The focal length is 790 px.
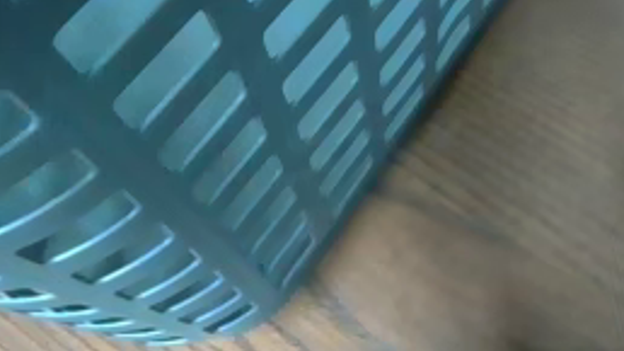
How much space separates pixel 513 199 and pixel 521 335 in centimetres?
5.8

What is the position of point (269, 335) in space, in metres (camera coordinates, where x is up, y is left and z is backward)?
(-0.064, 0.016, -0.325)

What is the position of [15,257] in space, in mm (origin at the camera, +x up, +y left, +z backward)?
(-17, 60, -177)

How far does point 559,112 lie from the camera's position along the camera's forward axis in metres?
0.337

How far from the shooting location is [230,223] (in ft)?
0.722

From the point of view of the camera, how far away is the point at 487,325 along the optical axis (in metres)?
0.306

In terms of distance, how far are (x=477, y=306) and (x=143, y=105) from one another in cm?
19.3

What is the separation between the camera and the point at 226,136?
19.0 cm

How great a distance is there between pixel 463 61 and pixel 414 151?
0.166ft

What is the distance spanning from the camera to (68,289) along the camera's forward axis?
0.656 ft

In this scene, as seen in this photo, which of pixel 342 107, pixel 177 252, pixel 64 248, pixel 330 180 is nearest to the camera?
pixel 64 248

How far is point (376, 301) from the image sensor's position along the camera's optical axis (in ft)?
1.052

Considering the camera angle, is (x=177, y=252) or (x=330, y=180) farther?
(x=330, y=180)

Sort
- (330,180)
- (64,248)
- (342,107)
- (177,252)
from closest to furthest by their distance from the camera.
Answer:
1. (64,248)
2. (177,252)
3. (342,107)
4. (330,180)

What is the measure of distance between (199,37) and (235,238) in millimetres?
80

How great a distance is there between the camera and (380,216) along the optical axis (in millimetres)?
335

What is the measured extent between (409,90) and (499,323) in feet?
0.327

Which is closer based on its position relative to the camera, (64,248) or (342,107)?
(64,248)

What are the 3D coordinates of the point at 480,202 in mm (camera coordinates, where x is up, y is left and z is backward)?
(-11, -71, -328)

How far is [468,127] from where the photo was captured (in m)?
0.344

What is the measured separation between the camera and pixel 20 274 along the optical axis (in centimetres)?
18.3

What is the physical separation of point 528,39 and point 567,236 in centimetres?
9.8

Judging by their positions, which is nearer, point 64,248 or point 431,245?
point 64,248
